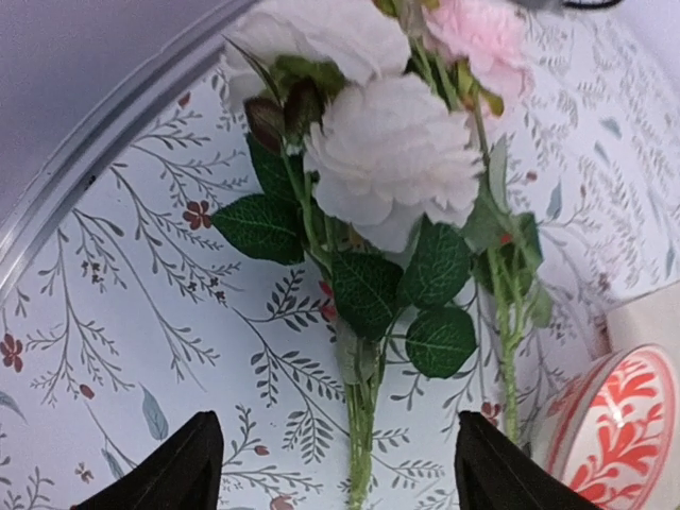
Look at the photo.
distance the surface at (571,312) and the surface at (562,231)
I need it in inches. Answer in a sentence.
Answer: As the crow flies, the surface at (571,312) to the surface at (562,231) is 2.0 inches.
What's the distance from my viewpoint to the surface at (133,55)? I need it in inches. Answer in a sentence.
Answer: The surface at (133,55) has a depth from the camera of 7.3 inches.
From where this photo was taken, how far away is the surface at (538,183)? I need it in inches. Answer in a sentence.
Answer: The surface at (538,183) lies at roughly 7.8 inches from the camera.
